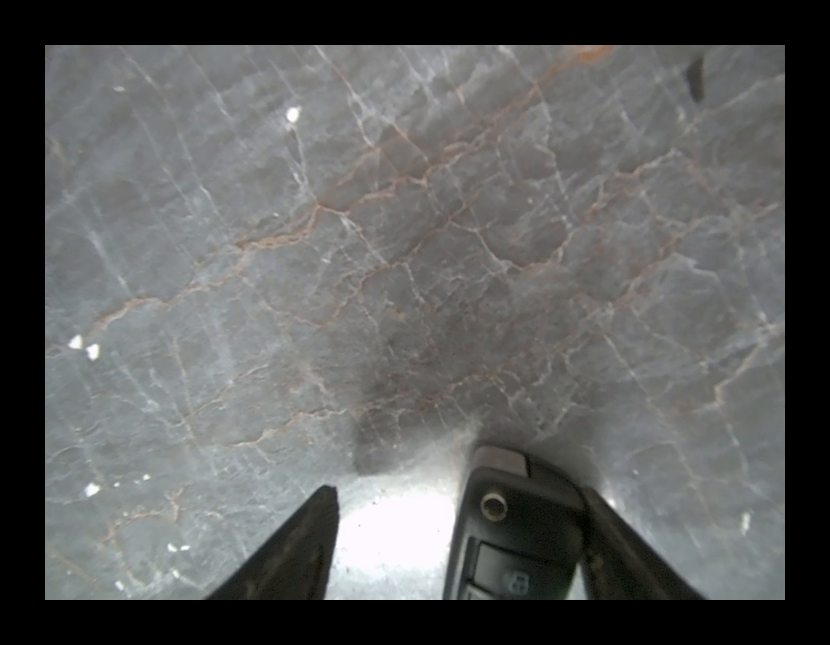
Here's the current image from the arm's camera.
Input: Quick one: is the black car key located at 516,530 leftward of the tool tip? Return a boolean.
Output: False
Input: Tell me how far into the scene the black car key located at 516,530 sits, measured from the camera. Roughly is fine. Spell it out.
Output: Eight centimetres
